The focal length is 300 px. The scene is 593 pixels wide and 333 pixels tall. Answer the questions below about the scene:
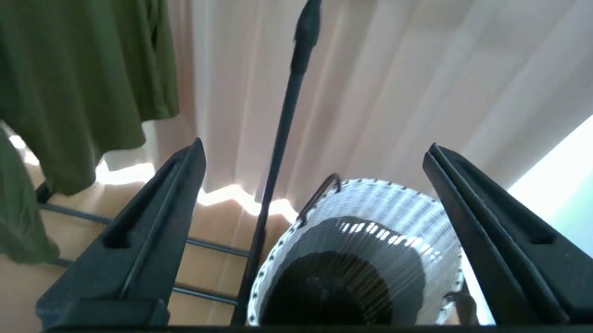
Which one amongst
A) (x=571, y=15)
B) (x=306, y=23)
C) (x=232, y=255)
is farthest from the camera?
(x=232, y=255)

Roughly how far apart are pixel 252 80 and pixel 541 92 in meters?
0.692

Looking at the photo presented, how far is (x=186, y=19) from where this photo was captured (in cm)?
64.2

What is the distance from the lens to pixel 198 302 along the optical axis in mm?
868

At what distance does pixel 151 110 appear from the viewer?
79.6cm

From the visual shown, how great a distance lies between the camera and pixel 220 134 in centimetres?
89.8

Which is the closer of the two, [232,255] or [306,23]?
[306,23]

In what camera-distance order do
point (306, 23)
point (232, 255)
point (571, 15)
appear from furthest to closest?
point (232, 255) → point (571, 15) → point (306, 23)

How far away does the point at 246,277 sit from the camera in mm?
881

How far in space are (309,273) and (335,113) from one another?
459mm

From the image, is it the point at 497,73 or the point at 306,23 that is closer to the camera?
the point at 306,23

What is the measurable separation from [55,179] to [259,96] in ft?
1.610

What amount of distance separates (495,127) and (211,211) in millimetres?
916

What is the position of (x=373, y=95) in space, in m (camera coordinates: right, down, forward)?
(0.204, -0.188, 0.782)

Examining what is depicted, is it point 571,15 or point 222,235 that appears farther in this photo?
point 222,235

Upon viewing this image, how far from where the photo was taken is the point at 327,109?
82.1cm

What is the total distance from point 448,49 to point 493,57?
0.106 meters

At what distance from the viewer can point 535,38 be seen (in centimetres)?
64.3

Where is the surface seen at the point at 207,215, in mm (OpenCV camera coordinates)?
(-311, 166, 1064)

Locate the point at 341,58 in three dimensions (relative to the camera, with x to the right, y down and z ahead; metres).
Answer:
(0.109, -0.258, 0.708)

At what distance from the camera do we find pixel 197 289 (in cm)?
88.6

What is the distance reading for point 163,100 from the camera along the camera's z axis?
30.87 inches

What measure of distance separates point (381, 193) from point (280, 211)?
487 mm
